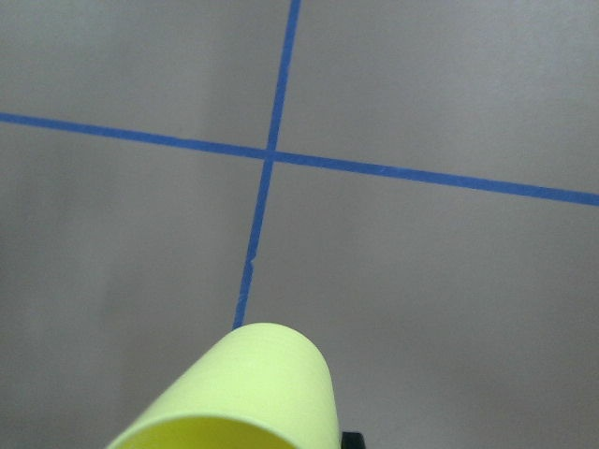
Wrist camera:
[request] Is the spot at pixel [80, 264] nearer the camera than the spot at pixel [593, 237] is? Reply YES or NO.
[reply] NO
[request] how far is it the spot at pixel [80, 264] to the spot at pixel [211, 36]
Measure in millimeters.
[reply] 280
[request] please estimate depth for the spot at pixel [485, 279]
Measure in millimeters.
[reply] 400
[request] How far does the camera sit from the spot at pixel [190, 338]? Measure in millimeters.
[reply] 436
